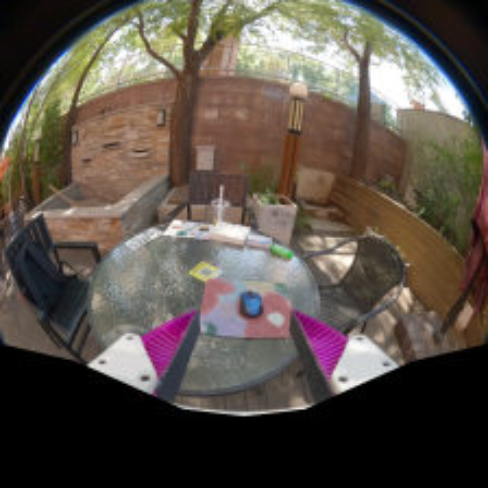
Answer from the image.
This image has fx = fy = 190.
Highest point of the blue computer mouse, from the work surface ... 39 mm
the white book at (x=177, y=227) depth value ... 855 mm
